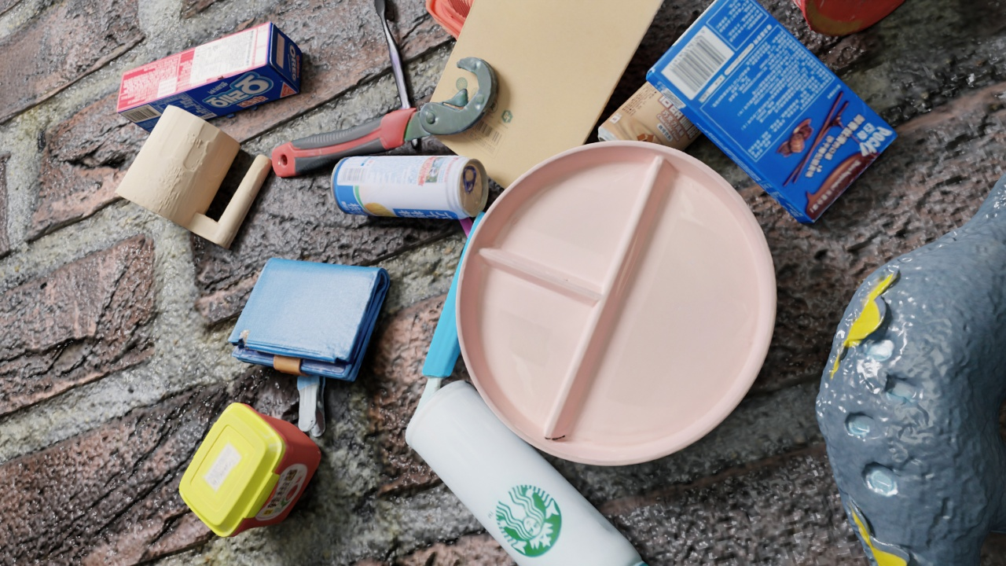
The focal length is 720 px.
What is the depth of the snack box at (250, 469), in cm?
60.1
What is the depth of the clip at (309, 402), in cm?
63.6
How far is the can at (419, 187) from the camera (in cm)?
63.2
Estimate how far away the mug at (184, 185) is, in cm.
73.5
